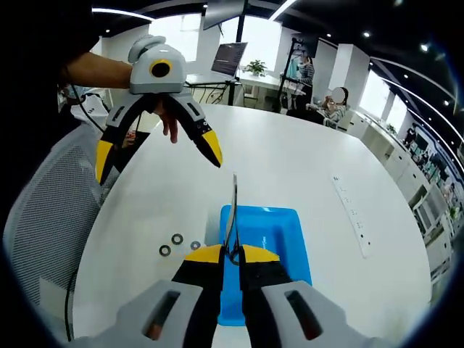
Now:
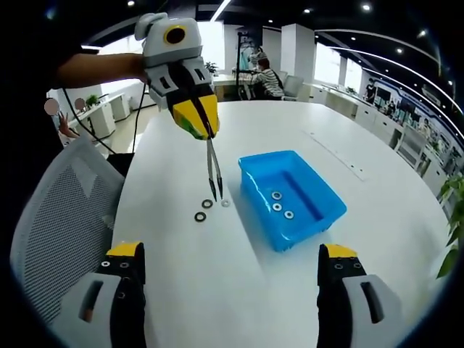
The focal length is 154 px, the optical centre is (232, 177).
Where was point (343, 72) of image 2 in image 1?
[388, 108]
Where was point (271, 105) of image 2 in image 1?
[307, 127]
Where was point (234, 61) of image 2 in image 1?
[283, 66]
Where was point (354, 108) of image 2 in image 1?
[389, 148]
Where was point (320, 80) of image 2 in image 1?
[365, 108]
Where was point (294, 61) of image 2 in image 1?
[344, 83]
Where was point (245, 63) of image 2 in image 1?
[293, 71]
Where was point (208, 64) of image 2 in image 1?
[257, 62]
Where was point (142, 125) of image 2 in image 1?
hidden
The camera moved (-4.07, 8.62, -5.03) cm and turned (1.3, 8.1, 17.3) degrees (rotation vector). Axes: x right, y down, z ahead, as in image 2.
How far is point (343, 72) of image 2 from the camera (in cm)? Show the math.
Match in image 1: (388, 108)
Lens distortion: too large to triangulate
Depth by eye ~ 348.2 cm
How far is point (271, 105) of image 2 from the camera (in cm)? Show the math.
Match in image 1: (307, 127)
Lens distortion: too large to triangulate
Depth by eye ~ 75.5 cm
